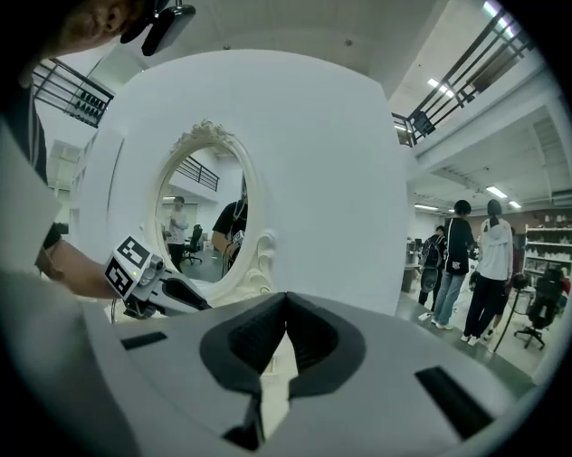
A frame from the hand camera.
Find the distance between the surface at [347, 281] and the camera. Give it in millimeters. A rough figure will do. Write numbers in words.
Four hundred fifty-one millimetres
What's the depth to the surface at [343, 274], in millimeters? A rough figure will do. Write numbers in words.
Four hundred fifty-one millimetres
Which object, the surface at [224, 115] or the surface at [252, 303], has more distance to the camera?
The surface at [224, 115]
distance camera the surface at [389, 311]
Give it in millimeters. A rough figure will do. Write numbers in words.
Four hundred thirty-three millimetres
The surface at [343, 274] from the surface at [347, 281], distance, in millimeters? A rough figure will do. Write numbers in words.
Thirty-three millimetres
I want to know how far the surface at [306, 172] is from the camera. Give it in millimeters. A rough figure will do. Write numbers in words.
Four hundred fifty millimetres
